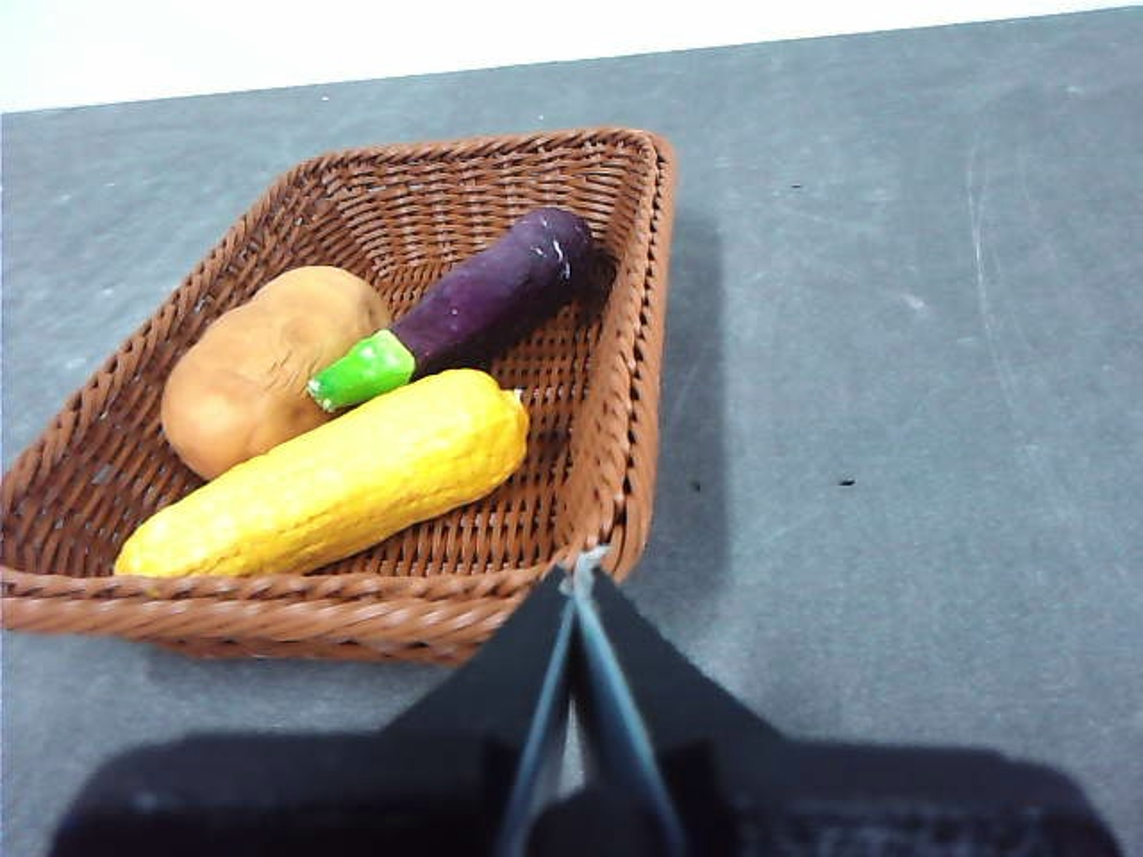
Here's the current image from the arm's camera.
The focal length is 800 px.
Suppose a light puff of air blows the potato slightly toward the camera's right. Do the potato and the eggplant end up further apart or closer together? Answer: closer together
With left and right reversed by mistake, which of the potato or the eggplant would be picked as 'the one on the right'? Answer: the potato
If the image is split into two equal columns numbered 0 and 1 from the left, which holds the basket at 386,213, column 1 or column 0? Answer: column 0
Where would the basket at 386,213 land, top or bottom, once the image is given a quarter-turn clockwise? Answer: top
